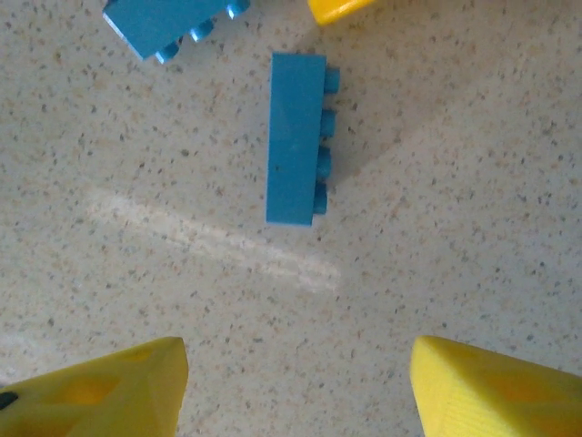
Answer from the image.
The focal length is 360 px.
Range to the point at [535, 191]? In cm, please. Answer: 16.3
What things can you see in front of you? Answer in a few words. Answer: Two blue bricks, a yellow piece, yellow gripper fingers
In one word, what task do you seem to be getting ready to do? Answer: Grasping
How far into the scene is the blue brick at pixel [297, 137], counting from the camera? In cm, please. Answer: 13.2
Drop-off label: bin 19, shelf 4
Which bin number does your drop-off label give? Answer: The label gives bin 19.
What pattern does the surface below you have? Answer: It is pale with small brown and grey speckles all over.
